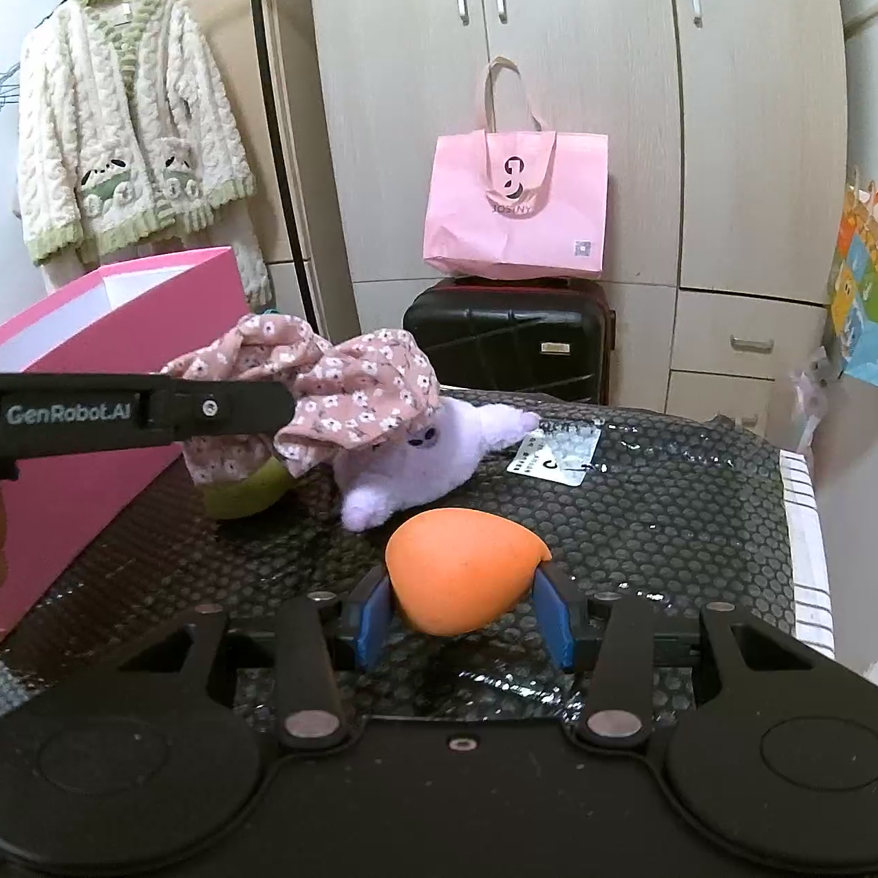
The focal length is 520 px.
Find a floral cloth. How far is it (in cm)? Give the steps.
Location: (367, 389)
Edge pixels: (285, 315), (322, 462)
Apparent size = √((322 − 285)² + (462 − 315)²) = 152 px
Actual size ≈ 5.6 cm
Depth = focal length × actual size ÷ apparent size = 520 × 5.6 ÷ 152 = 19.2 cm
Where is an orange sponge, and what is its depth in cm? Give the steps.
Location: (459, 565)
Edge pixels: (449, 508), (490, 621)
Apparent size = √((490 − 449)² + (621 − 508)²) = 120 px
Actual size ≈ 3.1 cm
Depth = focal length × actual size ÷ apparent size = 520 × 3.1 ÷ 120 = 13.4 cm
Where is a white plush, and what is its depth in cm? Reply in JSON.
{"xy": [402, 472], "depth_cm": 21.9}
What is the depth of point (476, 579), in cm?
12.2
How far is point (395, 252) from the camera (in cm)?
101.3
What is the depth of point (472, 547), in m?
0.125
